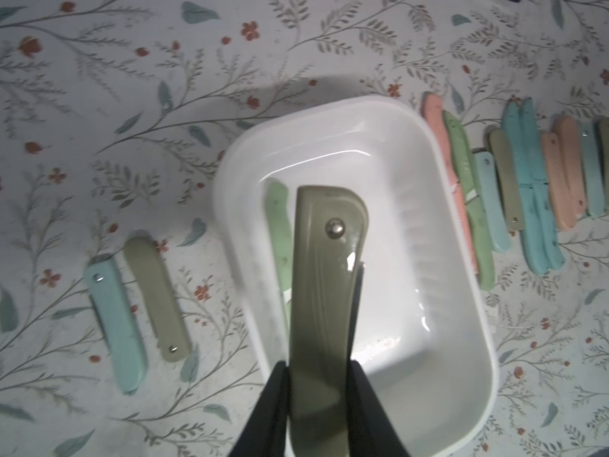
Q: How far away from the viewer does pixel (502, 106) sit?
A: 26.6 cm
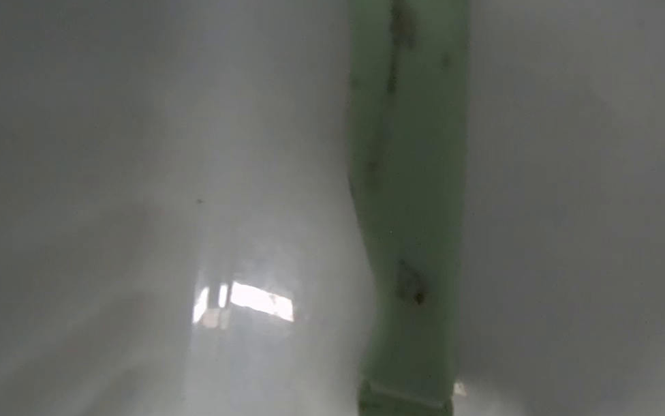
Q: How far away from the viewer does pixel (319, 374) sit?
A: 9.3 cm
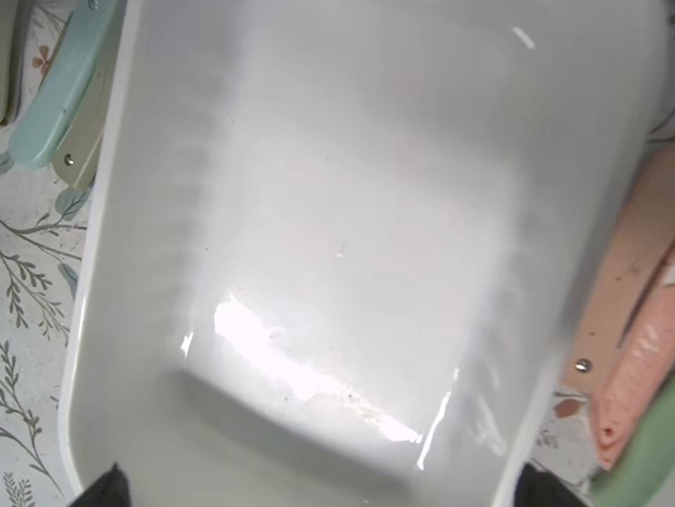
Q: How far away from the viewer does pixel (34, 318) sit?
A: 25.5 cm
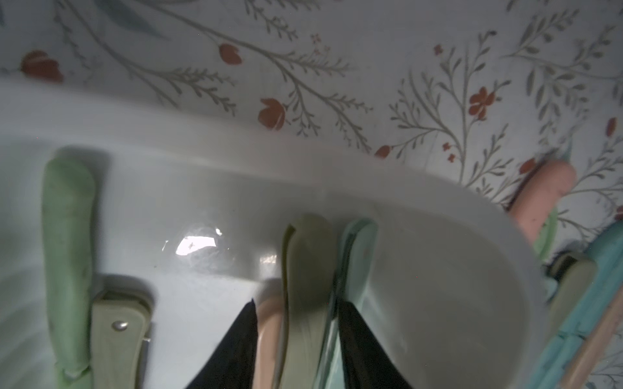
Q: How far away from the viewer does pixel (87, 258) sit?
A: 8.4 cm
